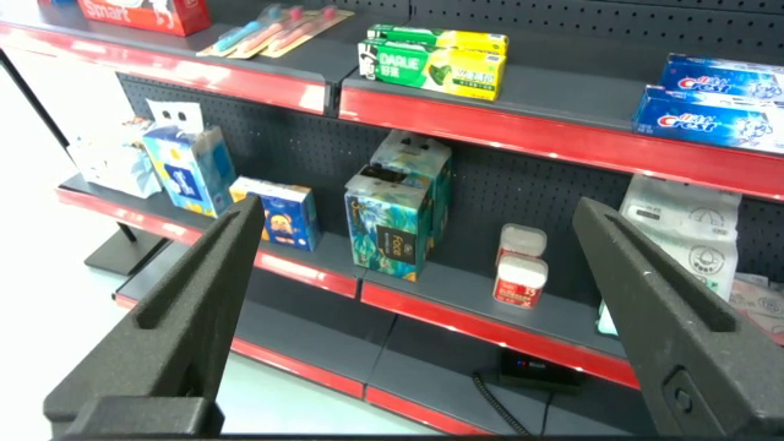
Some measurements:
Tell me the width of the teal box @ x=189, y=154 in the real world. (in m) roughly 0.150 m
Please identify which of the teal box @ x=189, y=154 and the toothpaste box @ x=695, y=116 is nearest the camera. Should be the toothpaste box.
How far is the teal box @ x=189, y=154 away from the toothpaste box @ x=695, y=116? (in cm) Close to 78.4 cm.
